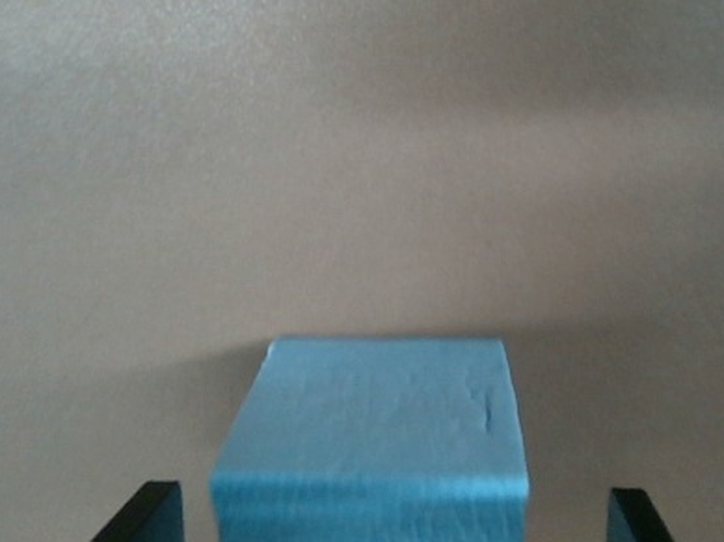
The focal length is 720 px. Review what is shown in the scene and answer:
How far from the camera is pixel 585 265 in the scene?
16.7cm

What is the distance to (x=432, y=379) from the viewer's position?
0.159m

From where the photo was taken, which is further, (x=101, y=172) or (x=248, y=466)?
(x=101, y=172)

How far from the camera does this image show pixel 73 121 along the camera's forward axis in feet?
0.559

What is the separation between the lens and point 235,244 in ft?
0.576

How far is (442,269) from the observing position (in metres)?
0.172

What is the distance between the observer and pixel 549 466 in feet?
0.607

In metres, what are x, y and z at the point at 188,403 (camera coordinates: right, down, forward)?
(-0.043, 0.034, 0.190)

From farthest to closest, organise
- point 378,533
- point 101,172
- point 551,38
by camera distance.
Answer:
point 101,172 > point 551,38 > point 378,533

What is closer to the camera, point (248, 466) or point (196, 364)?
point (248, 466)

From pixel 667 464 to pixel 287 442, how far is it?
10.5 centimetres

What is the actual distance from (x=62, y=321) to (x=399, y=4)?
0.112 metres

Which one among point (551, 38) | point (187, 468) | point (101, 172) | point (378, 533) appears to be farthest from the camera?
point (187, 468)

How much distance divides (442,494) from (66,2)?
130 millimetres

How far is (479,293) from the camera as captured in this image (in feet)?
0.566

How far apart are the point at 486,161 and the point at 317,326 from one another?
0.058 m

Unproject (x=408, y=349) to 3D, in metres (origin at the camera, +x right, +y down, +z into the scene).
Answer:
(0.011, 0.019, 0.172)

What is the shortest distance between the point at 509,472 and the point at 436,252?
0.198 ft

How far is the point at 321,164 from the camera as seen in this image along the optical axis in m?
0.167

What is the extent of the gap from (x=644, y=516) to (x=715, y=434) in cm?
6.1

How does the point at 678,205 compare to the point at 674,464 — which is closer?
the point at 678,205

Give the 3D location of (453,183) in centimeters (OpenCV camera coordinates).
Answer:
(2.1, -2.0, 16.5)

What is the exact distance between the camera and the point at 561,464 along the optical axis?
0.184 m
